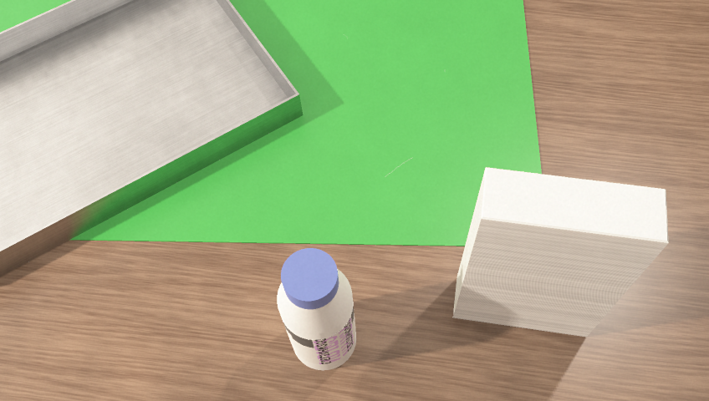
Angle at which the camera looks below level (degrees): 62
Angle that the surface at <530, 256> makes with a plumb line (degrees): 0
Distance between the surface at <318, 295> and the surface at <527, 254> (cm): 11.1
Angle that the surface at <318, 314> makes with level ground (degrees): 69
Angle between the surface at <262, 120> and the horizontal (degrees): 90
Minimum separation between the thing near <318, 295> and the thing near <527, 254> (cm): 6.6
